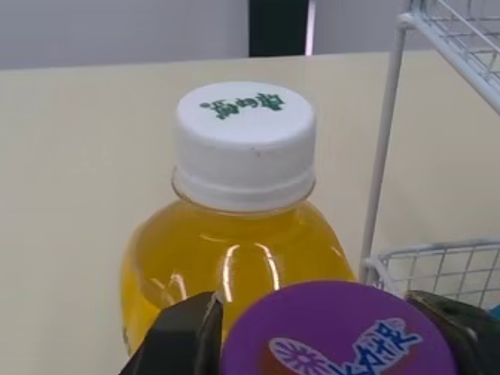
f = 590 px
**Question:** Give me the width of the white cap, please. I need it in meters.
**Answer:** 0.027

**Question:** Report the point-to-point distance between the white cap at 244,134 and the yellow bottle at 241,235. I need it in meters.
**Answer:** 0.022

**Question:** how far away is the yellow bottle at 241,235 from the camera in this shot
I need it in meters.
**Answer:** 0.123

